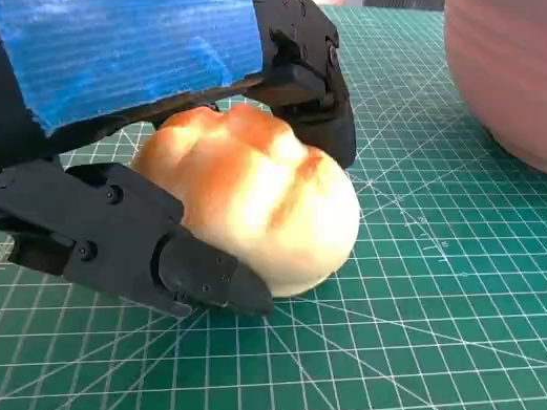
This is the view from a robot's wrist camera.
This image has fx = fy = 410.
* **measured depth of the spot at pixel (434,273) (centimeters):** 16.3
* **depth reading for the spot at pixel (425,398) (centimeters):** 12.4
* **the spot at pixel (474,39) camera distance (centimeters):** 19.6
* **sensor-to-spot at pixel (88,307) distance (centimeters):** 13.6
